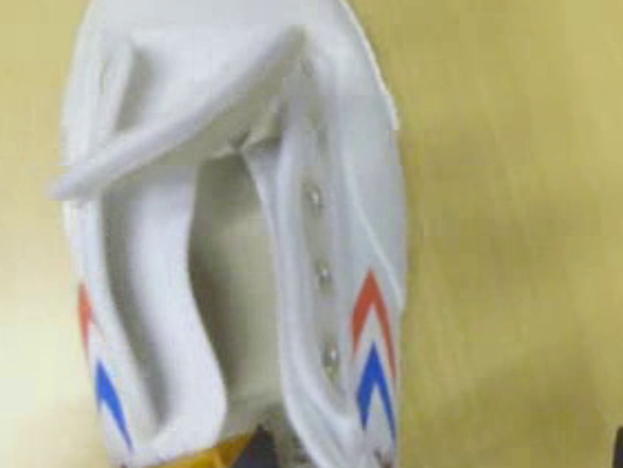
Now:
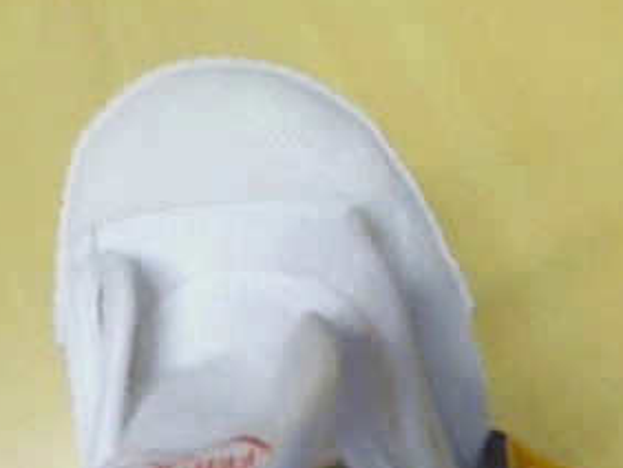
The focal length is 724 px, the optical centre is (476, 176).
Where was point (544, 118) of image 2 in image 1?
out of view
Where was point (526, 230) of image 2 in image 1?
[592, 62]
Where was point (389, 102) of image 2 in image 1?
out of view
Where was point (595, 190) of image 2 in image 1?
out of view
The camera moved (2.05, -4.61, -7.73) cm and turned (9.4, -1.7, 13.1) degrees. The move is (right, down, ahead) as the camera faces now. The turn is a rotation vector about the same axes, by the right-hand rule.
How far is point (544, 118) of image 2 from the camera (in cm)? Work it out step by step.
In image 1: out of view, so can't triangulate
Depth ≈ 39.3 cm
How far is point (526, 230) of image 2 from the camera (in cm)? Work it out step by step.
In image 1: (592, 62)
Lens distortion: too large to triangulate
Depth ≈ 35.6 cm
